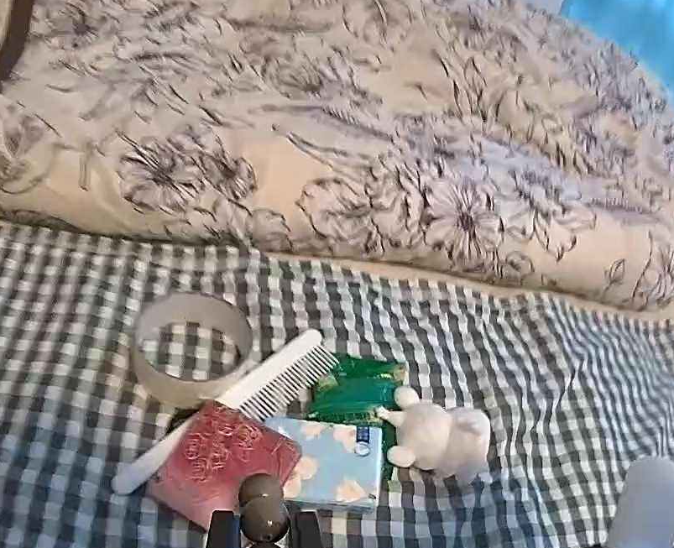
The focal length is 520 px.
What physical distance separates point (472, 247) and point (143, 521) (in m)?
0.371

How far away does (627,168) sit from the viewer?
60.9cm

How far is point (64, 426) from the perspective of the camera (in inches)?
10.75

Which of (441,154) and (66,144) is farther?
(441,154)

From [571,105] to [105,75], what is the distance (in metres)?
0.578

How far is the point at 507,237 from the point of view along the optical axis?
0.493m

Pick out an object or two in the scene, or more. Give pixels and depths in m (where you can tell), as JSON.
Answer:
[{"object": "white comb", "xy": [258, 383], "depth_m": 0.329}, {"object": "blue packet", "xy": [338, 472], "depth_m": 0.282}, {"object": "floral duvet", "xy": [238, 100], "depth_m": 0.488}, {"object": "red rose-embossed case", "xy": [225, 464], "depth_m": 0.271}, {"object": "tape ring", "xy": [190, 359]}, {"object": "green pouch", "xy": [354, 388], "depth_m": 0.342}]

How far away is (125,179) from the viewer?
396 millimetres

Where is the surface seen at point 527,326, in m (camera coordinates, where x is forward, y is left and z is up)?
(0.469, -0.182, -0.042)

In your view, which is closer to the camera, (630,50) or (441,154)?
(441,154)

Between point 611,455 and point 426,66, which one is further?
point 426,66

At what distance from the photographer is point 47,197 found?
382mm

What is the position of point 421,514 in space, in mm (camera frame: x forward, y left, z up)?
(301, -58, -149)

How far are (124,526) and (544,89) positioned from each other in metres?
0.688

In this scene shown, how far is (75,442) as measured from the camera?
0.269 metres

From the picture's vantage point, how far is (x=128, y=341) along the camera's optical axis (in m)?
0.338

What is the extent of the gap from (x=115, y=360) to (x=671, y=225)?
2.070ft

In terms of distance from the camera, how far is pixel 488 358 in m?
0.421
